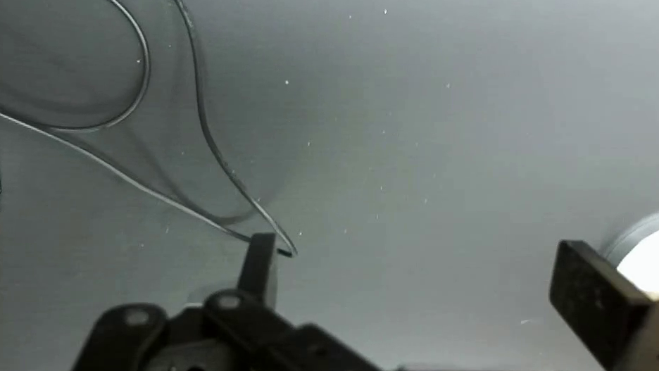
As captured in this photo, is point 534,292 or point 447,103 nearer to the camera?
point 447,103

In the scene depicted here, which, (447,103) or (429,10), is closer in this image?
(429,10)

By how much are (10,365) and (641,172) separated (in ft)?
2.26

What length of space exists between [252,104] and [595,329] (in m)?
0.36

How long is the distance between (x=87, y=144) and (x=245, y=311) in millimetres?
387

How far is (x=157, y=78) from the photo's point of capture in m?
0.43

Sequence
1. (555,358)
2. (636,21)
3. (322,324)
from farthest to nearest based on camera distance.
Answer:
(555,358)
(322,324)
(636,21)

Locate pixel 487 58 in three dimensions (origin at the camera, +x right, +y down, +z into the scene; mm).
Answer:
(140, -113, 462)

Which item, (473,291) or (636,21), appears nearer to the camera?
(636,21)

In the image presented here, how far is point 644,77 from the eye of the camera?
19.50 inches

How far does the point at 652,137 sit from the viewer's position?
1.729 feet

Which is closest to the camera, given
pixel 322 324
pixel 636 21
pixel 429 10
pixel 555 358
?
pixel 429 10

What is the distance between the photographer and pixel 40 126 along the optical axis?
1.404 feet

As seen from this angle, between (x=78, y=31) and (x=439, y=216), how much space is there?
36.7 centimetres

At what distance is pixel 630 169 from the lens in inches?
21.29

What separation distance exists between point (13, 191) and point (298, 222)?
0.842ft

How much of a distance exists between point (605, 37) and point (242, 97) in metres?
0.33

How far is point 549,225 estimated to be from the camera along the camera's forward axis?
0.56 metres

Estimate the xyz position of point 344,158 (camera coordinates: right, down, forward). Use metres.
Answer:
(0.014, -0.025, 0.486)

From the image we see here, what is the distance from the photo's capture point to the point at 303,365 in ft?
0.28

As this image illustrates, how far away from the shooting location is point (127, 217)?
0.48 meters

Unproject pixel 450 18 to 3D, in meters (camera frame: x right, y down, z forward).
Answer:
(0.102, -0.141, 0.442)

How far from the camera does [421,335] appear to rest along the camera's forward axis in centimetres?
60.1
